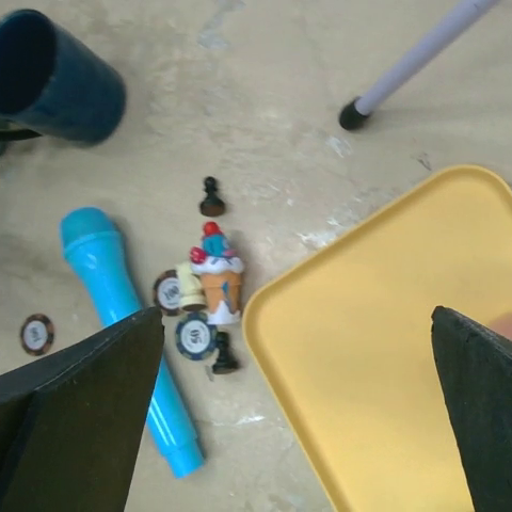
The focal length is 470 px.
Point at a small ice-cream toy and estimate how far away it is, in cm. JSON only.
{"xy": [217, 266], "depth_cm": 34.2}
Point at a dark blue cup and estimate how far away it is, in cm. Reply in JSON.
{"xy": [50, 88], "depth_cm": 35.1}
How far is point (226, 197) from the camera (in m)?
0.39
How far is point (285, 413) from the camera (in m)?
0.34
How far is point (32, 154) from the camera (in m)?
0.46
